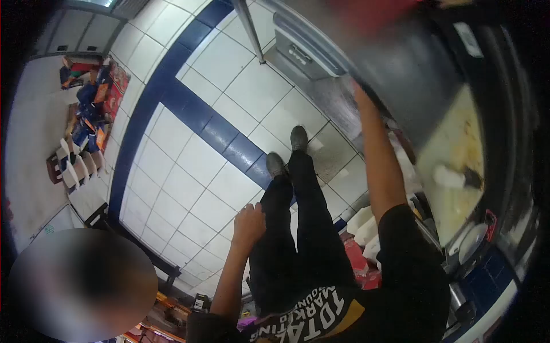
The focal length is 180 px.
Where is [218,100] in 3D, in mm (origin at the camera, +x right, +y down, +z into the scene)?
(-348, -427, 976)

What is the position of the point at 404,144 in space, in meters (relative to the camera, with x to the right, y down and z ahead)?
(0.204, -0.041, 0.224)

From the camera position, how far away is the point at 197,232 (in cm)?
139.0

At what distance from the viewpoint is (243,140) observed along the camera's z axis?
106.5 cm

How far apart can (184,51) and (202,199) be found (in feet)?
3.528

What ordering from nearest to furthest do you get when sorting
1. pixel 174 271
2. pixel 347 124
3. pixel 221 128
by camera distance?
pixel 347 124 < pixel 221 128 < pixel 174 271

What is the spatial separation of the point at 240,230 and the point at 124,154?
1.399 meters

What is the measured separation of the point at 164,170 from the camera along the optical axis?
114.8cm

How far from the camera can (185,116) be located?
1.008 meters

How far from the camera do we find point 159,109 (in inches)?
38.80

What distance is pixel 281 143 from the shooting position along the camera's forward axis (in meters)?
1.065

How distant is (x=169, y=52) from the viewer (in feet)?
2.722

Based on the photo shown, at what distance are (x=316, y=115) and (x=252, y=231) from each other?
0.830 metres

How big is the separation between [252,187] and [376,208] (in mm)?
948

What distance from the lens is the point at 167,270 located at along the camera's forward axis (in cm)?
164.8

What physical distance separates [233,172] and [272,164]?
26.5 centimetres

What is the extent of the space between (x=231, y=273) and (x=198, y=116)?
0.961 metres

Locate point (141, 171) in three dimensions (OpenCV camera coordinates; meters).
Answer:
(-1.123, 0.006, 1.157)

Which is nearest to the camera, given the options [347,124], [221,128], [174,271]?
[347,124]

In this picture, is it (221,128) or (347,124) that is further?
(221,128)

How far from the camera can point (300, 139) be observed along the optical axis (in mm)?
1063
